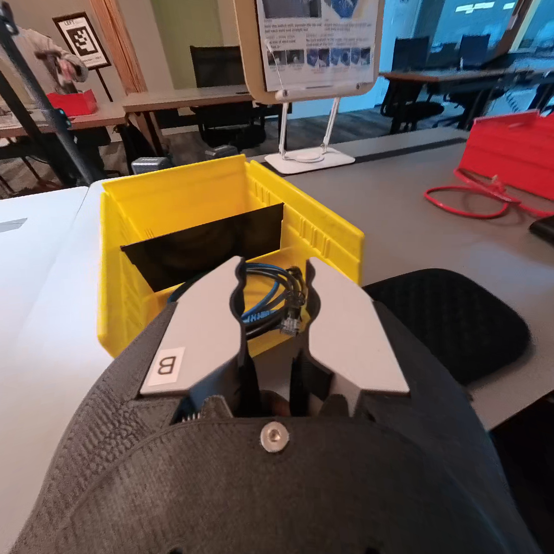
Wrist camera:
Prompt: Tell me the distance from the viewpoint to the surface at column 277, row 326. Give it in centimetres. Reply in plain English.
Response: Roughly 19.9 cm from the viewpoint.

Prompt: From the camera, how far is the surface at column 84, row 235? Give it in centimetres. Reply in plain English.
Response: It's 41.9 cm away.

Prompt: Can you tell how far the surface at column 197, row 240 is from the camera? Give it in centimetres. Reply in plain English.
Response: It's roughly 28.1 cm from the lens.

Prompt: Can you tell how far the surface at column 539, row 515 is from the camera? Give it in centimetres. Reply in plain English.
Response: Estimated at 18.3 cm.

Prompt: How much distance separates the camera from the surface at column 340, row 95? Give it in centimetres. Reply in plain English.
Response: About 56.2 cm from the camera.

Prompt: Given 9 cm, is the surface at column 309, row 413 nearer the camera than that? Yes or no?
Response: No.

Prompt: Give me the range from the camera to the surface at column 53, row 165. Give it in centimetres. Reply in plain English.
Response: 115.4 cm.

Prompt: If you stretched a string from the surface at column 84, row 235 straight to the surface at column 197, row 240, how long would it be? Give it in centimetres. Reply in plain English.
Response: Just about 28.8 cm.

